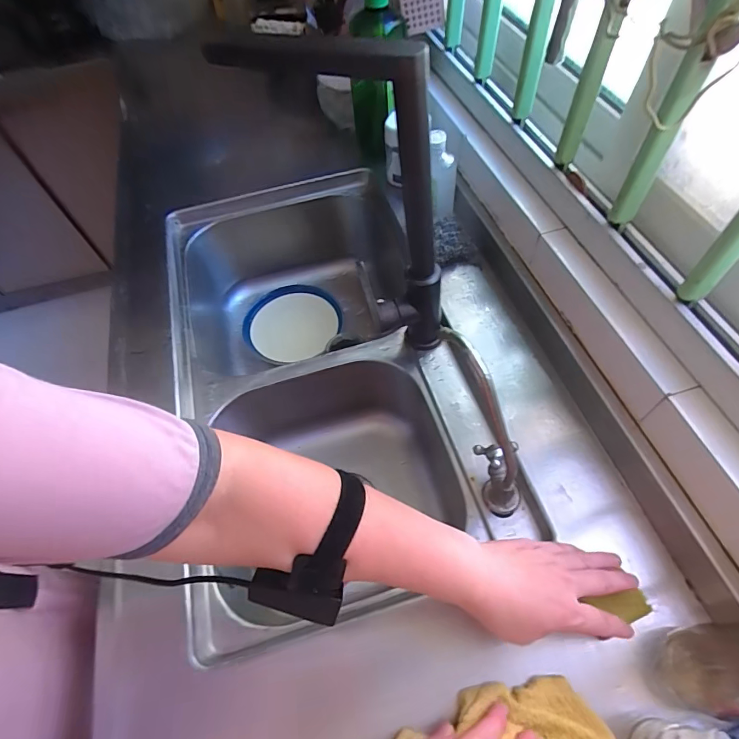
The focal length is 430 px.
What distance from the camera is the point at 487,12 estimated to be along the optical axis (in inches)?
21.67

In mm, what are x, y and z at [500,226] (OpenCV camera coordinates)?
(187, -202, 607)

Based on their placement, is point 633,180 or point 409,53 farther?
point 633,180

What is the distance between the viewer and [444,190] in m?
0.647

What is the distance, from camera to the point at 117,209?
50.61 inches

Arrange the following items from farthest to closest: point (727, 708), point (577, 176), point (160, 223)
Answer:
point (160, 223) → point (577, 176) → point (727, 708)

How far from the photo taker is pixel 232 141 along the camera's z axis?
105.4 centimetres

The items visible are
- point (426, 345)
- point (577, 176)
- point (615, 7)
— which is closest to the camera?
point (615, 7)

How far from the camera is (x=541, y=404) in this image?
2.350 feet

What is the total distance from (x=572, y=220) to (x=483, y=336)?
0.572 feet

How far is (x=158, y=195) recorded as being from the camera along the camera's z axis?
123.0cm

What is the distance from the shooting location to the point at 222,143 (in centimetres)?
106.5

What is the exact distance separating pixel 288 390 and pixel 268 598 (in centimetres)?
36.2

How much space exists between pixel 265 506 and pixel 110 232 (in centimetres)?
141.8

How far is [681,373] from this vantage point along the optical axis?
0.409m

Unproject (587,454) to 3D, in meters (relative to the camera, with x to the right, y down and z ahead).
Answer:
(0.359, 0.141, 0.684)

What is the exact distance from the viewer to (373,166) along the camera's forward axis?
30.78 inches

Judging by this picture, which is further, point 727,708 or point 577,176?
point 577,176

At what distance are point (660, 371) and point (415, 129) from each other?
0.336m

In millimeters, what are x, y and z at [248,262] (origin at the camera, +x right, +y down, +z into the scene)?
(-239, -210, 860)

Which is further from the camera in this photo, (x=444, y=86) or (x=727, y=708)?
(x=444, y=86)

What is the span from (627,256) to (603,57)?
190mm

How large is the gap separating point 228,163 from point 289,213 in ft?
1.379
